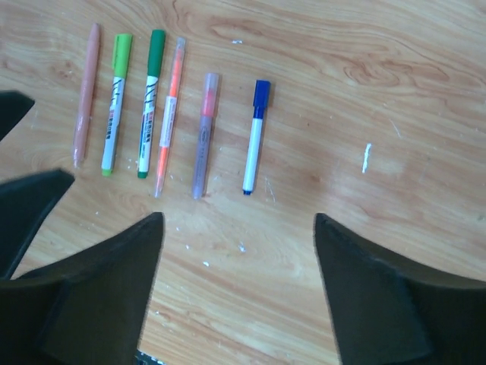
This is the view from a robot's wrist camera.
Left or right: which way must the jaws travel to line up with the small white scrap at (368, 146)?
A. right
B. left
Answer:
A. right
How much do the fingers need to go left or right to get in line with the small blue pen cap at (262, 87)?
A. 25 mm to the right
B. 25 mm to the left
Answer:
A. 25 mm to the right
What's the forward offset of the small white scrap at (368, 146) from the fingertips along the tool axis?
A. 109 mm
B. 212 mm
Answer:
A. 109 mm
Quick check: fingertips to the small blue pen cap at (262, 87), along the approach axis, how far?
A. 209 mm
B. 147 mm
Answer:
B. 147 mm
